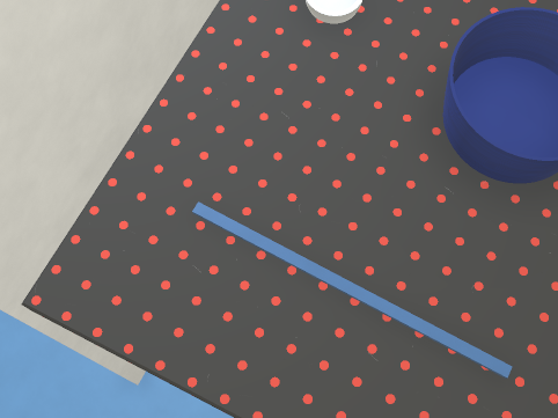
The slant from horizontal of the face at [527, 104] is 0°.
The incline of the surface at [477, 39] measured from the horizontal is 83°.
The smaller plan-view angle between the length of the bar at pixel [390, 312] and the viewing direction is 59°.
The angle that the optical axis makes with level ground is 70°.
